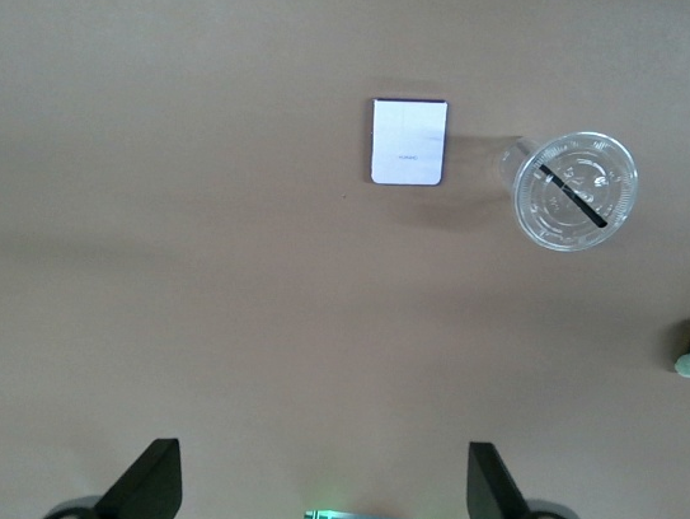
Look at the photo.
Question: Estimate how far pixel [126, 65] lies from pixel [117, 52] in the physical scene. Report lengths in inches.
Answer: 0.5 inches.

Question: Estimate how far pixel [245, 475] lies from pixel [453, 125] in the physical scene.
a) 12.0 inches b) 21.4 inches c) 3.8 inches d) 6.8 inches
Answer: b)

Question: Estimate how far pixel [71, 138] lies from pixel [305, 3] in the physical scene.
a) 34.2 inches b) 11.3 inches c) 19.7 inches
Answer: b)

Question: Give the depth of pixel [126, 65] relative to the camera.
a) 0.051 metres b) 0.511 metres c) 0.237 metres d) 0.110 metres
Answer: b)

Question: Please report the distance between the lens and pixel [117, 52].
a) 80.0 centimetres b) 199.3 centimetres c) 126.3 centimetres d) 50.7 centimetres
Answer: d)

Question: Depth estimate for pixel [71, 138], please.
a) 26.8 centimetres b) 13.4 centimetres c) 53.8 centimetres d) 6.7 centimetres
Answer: c)

